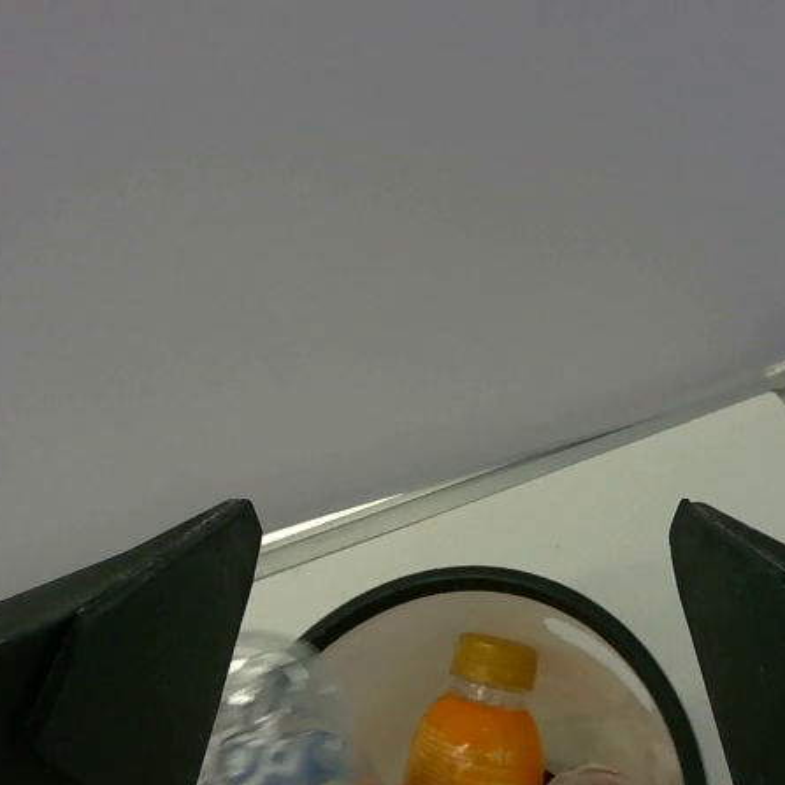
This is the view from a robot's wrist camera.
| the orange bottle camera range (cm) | 29.7 |
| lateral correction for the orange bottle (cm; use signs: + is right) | 0.7 |
